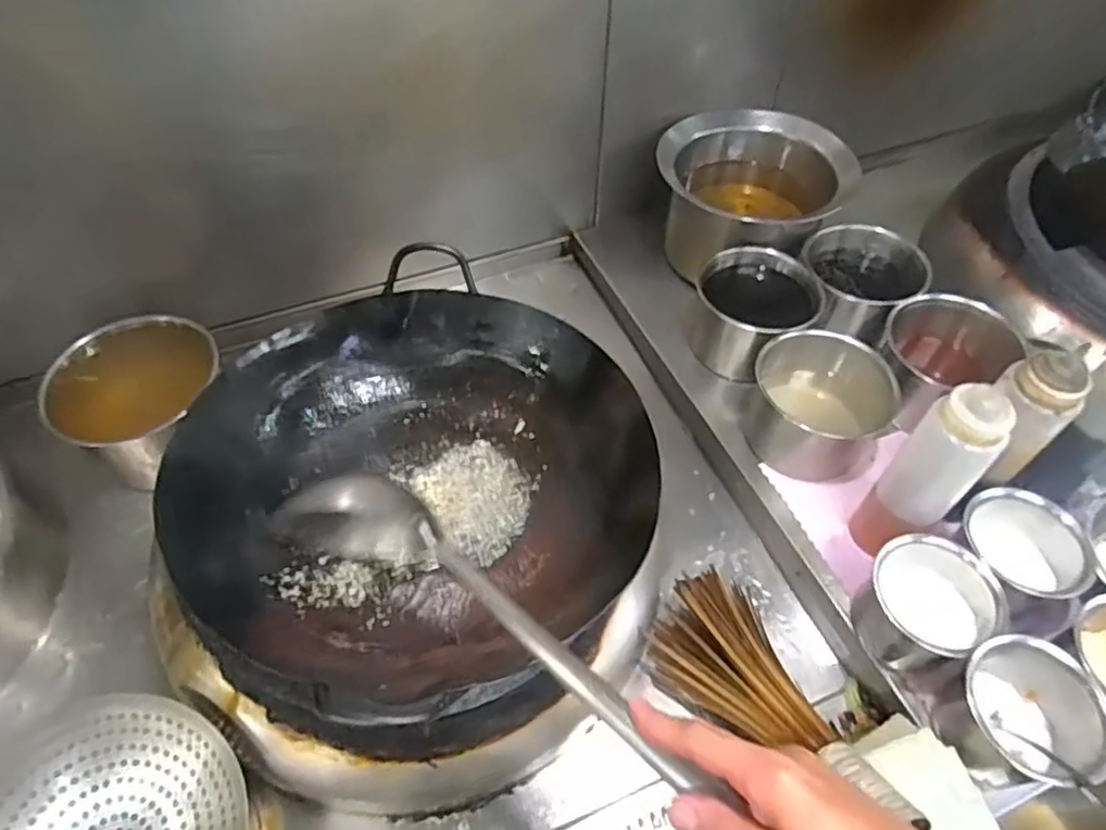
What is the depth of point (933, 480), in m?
0.642
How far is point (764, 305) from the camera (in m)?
0.841
